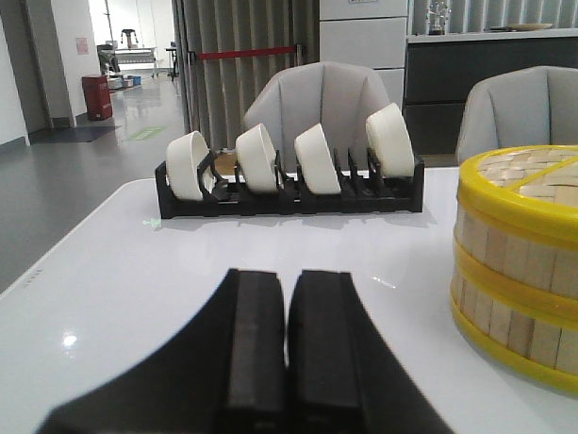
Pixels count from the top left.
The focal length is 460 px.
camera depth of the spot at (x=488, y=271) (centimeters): 37.9
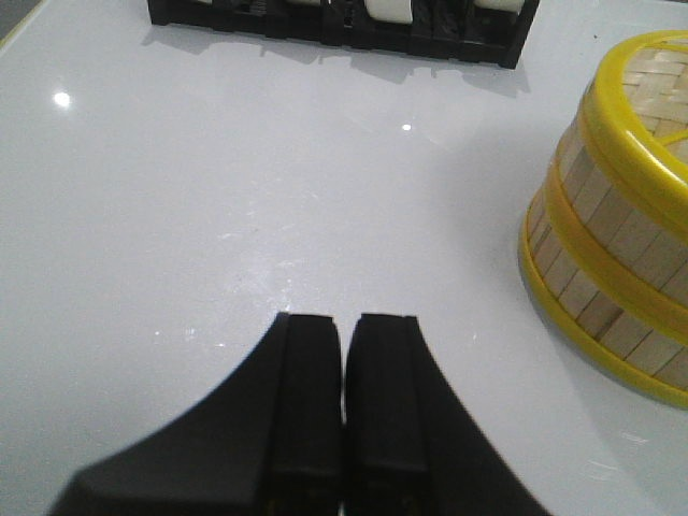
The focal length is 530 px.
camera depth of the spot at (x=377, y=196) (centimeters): 43.5
